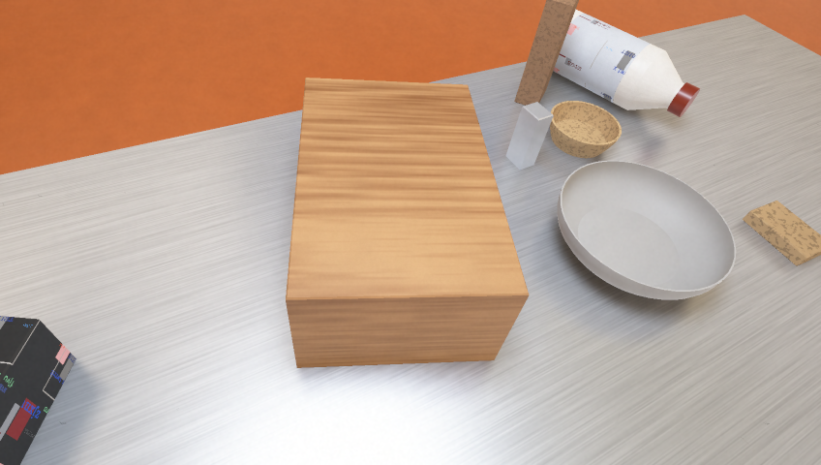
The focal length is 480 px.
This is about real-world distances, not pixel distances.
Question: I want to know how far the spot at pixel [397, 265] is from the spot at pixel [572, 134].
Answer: 28.3cm.

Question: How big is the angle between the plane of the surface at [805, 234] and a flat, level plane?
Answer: 0°.

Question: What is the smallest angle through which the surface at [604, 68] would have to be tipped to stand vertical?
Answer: 15°.

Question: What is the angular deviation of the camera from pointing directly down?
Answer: 41°.

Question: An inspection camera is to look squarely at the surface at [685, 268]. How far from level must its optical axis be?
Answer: 64°.

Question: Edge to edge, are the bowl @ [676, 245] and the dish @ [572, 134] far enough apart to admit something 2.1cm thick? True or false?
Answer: True.

